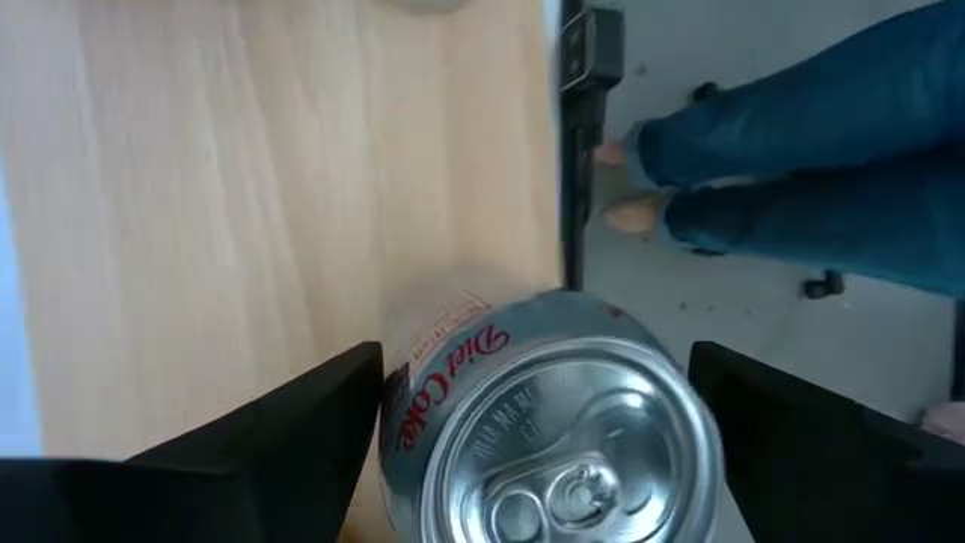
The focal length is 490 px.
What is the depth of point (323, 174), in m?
0.183
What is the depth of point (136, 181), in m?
0.168
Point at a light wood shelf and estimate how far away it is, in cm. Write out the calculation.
Location: (228, 198)
Endpoints: (11, 229), (557, 229)
Size in pixels = 557 - 11 = 546 px
True size ≈ 19.2 cm
Depth = focal length * true size / size in pixels = 490 * 19.2 / 546 = 17.2 cm
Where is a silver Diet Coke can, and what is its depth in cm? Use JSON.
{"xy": [543, 439], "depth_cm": 8.3}
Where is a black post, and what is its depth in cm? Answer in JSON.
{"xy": [581, 151], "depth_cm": 35.2}
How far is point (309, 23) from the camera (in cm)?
17.9
